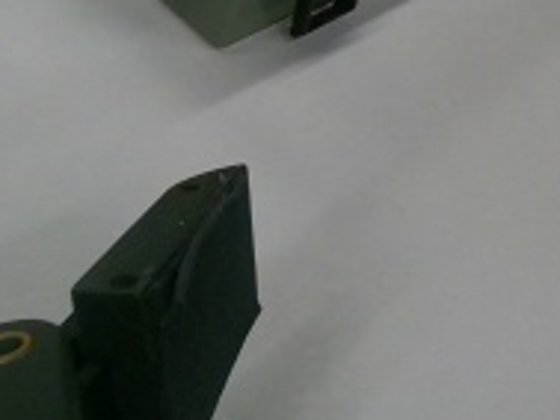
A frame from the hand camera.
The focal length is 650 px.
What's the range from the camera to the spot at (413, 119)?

around 20.3 cm

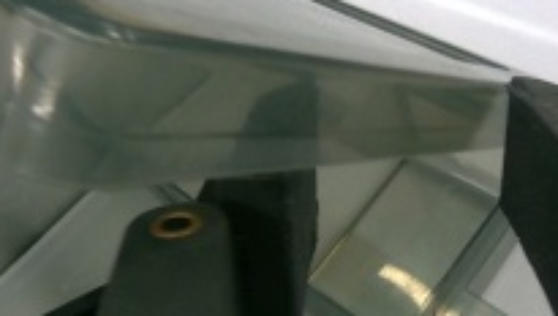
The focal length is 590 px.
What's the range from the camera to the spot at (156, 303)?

around 6.5 cm

